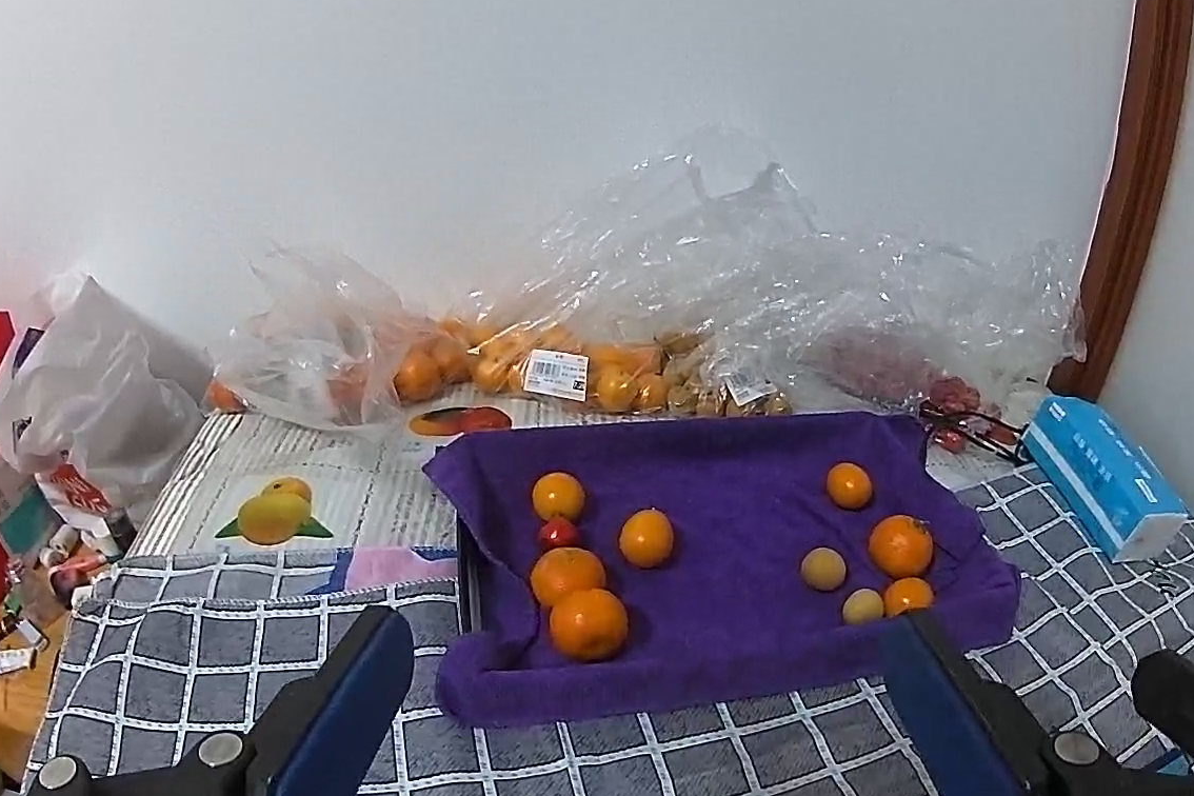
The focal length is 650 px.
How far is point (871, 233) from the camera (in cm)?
61.9
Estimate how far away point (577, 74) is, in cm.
49.9
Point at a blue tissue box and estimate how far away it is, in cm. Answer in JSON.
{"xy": [1130, 512], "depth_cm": 40.6}
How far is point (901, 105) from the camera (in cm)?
54.5
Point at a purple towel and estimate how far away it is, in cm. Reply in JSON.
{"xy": [725, 620], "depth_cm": 37.1}
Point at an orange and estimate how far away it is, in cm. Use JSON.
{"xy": [585, 625], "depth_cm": 32.0}
